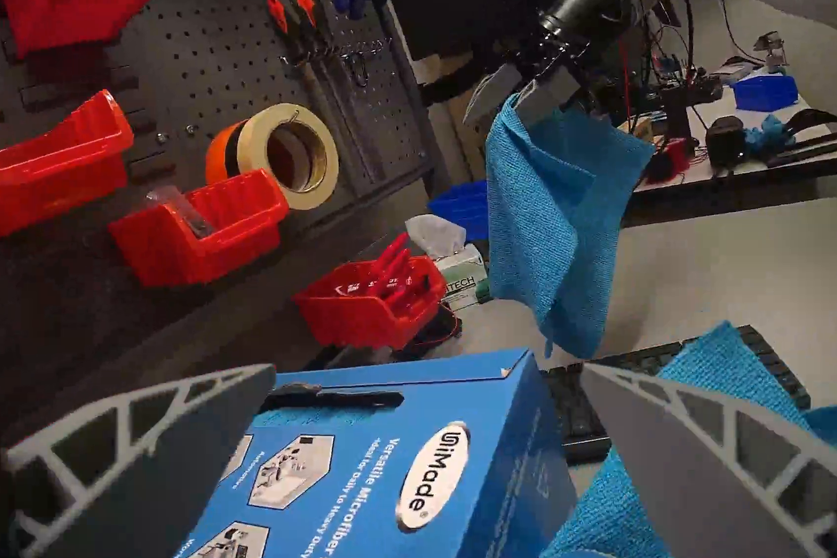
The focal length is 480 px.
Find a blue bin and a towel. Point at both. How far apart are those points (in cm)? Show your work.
Blue bin: pixel (463, 204), depth ≈ 80.3 cm
Towel: pixel (564, 177), depth ≈ 40.2 cm
Difference in the image plane ≈ 5.3 cm
Depth difference = 80.3 − 40.2 = 40.1 cm
Straight-line distance = √(difference in the image plane² + depth difference²) = √(5.3² + 40.1²) = 40.4 cm
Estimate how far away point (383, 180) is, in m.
0.794
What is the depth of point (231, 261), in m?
0.407
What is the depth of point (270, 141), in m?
0.566
